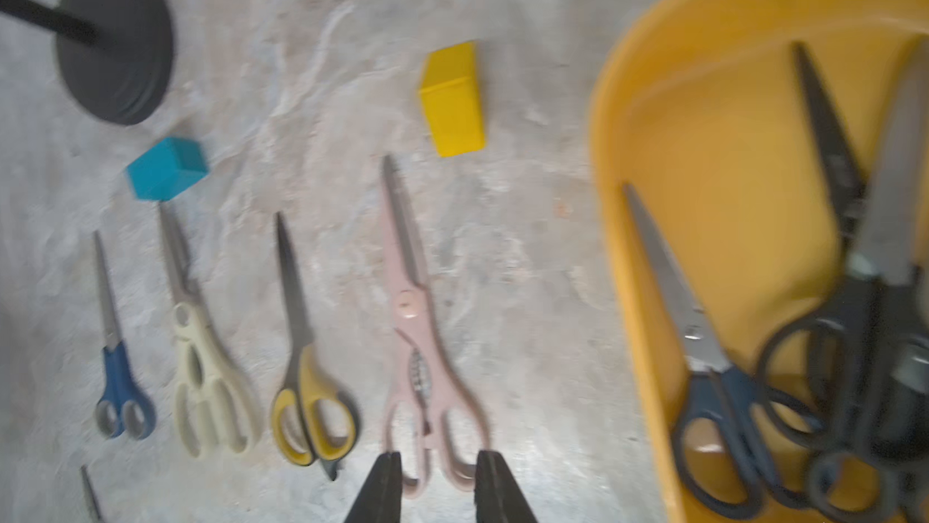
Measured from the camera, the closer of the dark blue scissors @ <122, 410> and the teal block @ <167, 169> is the teal block.
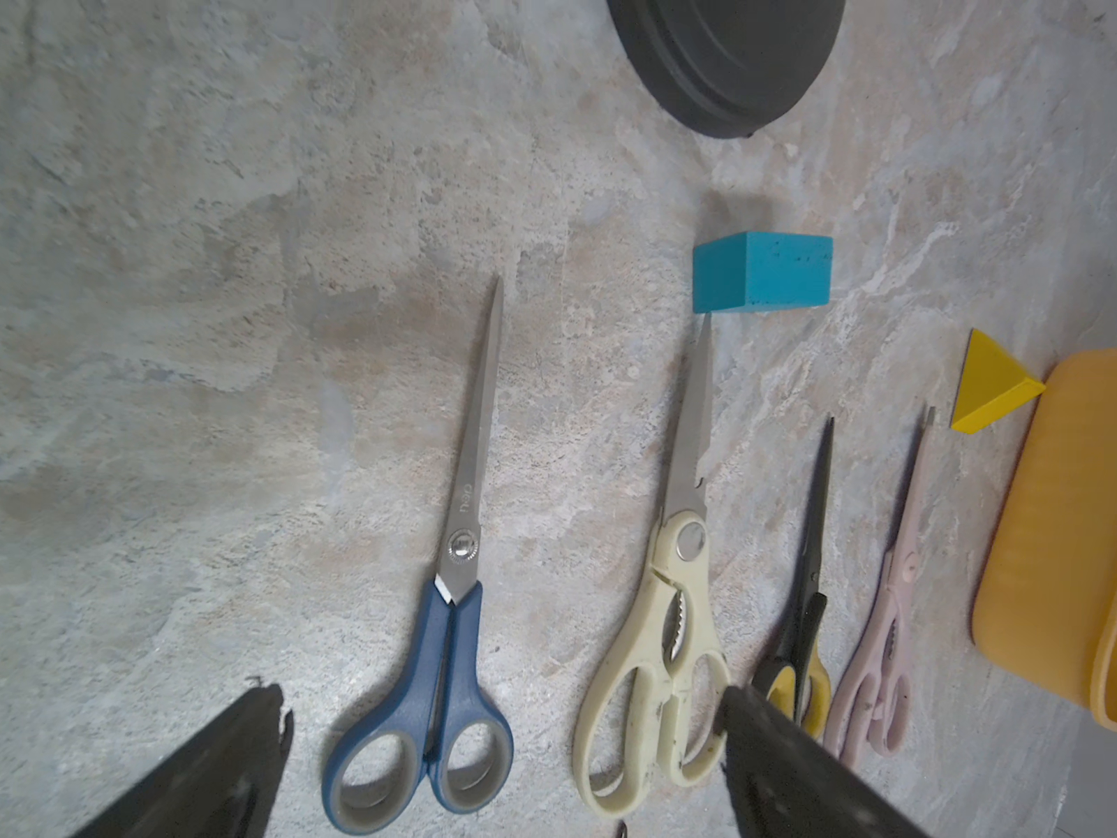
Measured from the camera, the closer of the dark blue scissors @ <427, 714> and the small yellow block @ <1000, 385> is the dark blue scissors.
